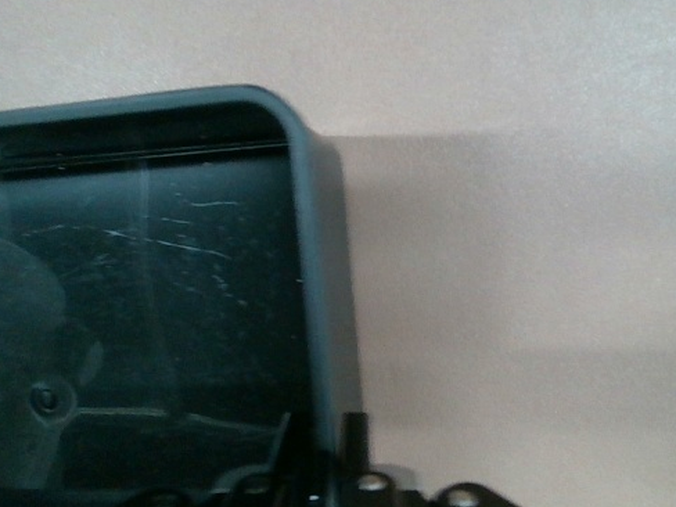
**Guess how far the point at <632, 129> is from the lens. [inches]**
7.8

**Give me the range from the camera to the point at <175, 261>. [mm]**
206

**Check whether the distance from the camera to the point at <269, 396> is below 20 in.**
Yes.

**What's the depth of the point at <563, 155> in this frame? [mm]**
203

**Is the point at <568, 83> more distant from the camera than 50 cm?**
No.

